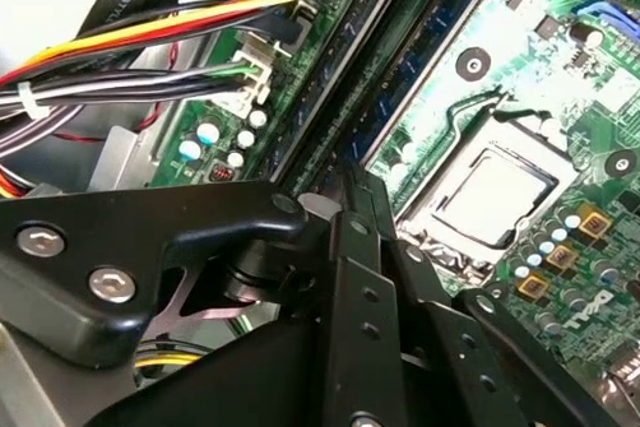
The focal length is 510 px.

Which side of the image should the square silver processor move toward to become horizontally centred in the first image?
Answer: Left
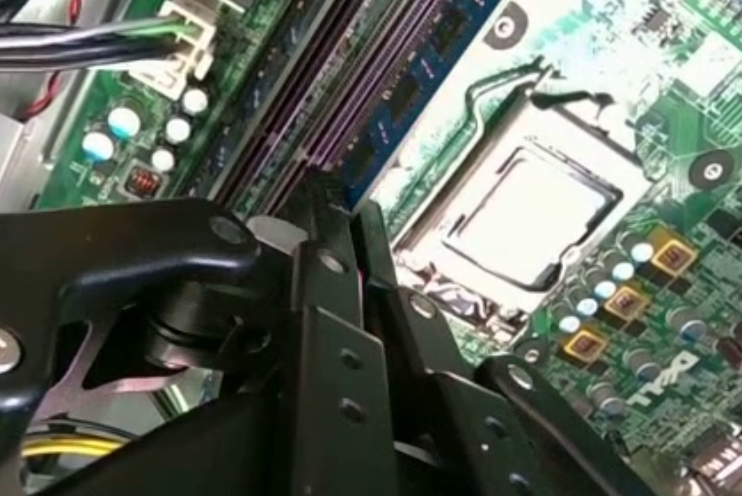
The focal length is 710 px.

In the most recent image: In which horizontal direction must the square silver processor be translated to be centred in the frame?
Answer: Left
